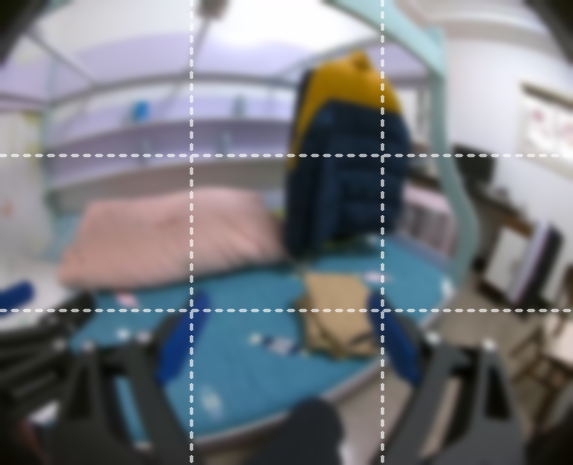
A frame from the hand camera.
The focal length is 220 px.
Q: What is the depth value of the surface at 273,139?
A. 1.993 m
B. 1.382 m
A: B. 1.382 m
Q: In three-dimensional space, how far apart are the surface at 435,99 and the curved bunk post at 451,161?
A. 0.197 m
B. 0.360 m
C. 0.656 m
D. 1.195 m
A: B. 0.360 m
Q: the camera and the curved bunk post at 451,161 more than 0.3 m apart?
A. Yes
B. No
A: A. Yes
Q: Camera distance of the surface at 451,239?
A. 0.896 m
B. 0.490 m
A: A. 0.896 m
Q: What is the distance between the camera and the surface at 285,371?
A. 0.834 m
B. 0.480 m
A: B. 0.480 m
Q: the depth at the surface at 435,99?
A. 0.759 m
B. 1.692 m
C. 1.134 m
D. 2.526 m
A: A. 0.759 m
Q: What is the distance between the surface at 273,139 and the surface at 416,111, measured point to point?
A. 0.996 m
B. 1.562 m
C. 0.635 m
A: B. 1.562 m
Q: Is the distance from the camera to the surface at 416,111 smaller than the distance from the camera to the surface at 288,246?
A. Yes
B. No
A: B. No
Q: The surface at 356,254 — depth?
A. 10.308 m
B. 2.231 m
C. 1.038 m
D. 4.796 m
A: C. 1.038 m
